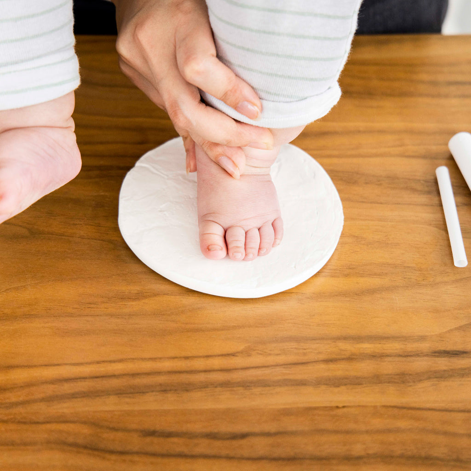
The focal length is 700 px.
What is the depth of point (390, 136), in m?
0.492
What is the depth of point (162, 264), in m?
0.390
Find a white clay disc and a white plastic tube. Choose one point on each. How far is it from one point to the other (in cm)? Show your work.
White clay disc: pixel (176, 224), depth ≈ 41.7 cm
White plastic tube: pixel (451, 216), depth ≈ 43.1 cm
Difference across the image ≈ 16.8 cm
Depth difference = 43.1 - 41.7 = 1.4 cm
Distance = √(difference across the image² + depth difference²) = √(16.8² + 1.4²) = 16.9 cm
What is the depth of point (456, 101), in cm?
52.3
